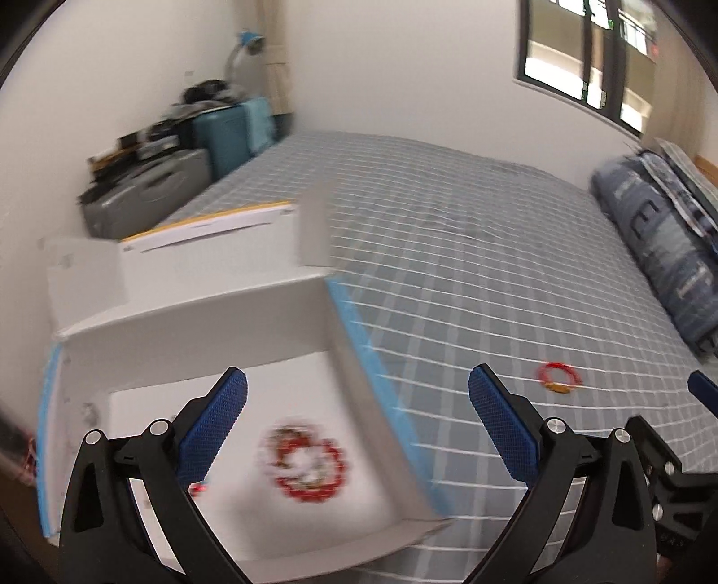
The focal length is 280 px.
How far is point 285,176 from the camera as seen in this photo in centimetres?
80.1

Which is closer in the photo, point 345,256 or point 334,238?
point 345,256

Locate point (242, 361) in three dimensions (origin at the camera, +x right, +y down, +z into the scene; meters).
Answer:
(-0.136, 0.078, 0.300)

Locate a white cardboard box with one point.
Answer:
(350,359)

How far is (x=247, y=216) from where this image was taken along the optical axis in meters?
0.43

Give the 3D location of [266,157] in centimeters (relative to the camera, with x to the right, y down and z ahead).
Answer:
(-34.0, -51.3, 89.9)

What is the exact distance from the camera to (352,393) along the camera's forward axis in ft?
0.92

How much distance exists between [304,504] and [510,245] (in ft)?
2.12

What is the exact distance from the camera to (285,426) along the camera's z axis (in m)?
0.26

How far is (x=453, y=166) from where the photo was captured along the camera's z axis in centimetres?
89.6

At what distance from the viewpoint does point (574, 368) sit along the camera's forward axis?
0.32m

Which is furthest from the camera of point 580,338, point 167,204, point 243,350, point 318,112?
point 318,112

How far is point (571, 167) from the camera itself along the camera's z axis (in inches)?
33.10

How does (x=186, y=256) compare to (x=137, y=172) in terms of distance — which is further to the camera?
(x=137, y=172)

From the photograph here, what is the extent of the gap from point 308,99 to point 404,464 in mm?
1335

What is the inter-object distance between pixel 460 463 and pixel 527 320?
0.27 meters

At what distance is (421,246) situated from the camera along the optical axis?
543 mm

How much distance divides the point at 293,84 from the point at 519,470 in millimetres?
1402
